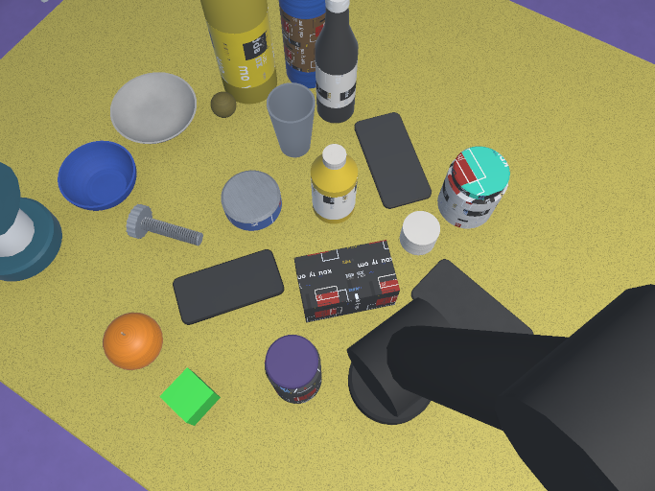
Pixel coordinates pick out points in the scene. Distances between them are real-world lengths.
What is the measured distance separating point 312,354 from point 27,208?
47.3 centimetres

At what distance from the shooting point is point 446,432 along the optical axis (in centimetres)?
71.1

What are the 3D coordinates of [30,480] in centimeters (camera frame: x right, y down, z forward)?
(-74.7, 59.1, 141.9)

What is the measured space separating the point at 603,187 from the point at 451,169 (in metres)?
0.264

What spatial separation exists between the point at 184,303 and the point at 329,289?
0.206 metres

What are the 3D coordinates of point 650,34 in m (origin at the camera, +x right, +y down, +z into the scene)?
(1.129, -0.739, 1.958)

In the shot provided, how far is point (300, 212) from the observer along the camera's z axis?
828 millimetres

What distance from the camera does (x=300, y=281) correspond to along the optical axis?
2.353 feet

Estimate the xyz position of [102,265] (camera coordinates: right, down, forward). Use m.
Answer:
(-0.319, 0.028, 0.798)

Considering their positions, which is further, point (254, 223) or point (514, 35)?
point (514, 35)

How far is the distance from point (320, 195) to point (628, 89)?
555 mm

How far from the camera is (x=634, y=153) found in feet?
2.836

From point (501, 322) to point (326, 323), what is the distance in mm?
235

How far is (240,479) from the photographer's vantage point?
691 mm

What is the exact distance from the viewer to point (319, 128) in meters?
0.884

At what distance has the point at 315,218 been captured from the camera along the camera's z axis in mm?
825

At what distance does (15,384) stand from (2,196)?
24.7 cm

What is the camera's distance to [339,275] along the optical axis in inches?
28.35

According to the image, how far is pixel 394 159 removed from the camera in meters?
0.852
